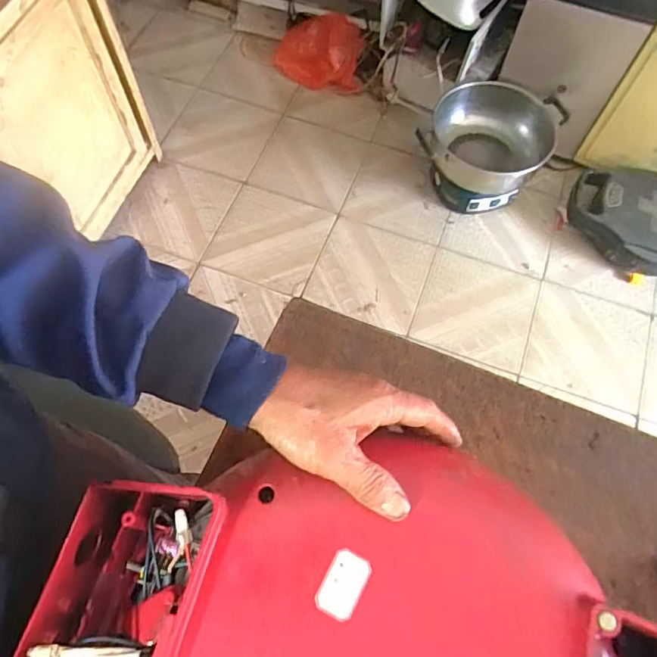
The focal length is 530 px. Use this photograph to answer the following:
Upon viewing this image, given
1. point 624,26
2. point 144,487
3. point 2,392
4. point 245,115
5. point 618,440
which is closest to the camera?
point 144,487

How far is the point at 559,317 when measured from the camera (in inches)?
58.24

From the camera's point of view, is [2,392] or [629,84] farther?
[629,84]

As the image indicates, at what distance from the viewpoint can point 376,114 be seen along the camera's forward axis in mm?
1784

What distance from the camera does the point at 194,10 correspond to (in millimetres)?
1938

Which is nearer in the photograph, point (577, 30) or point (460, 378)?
point (460, 378)

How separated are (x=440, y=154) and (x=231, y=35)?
0.994m

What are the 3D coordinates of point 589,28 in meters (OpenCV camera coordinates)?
(0.678, -0.781, 1.379)

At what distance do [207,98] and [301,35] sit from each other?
1.212 feet

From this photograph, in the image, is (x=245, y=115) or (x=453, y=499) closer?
(x=453, y=499)

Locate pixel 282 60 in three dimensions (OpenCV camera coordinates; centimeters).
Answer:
(-15.3, -89.5, 176.7)

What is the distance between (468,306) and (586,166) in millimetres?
626

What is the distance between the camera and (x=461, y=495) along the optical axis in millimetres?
355

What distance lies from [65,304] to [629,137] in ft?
5.400

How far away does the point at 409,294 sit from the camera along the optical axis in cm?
145.0

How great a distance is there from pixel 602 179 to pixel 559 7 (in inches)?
18.11

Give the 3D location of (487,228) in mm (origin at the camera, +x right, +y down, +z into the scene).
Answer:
(460, -287, 1531)

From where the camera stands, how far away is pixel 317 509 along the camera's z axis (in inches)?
13.53

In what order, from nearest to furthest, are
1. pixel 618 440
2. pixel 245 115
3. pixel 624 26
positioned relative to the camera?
pixel 618 440 < pixel 624 26 < pixel 245 115

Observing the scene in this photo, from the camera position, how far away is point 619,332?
1.460m

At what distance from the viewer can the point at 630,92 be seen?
1.387 m

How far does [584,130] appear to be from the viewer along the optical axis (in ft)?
5.067

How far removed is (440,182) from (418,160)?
7.78 inches
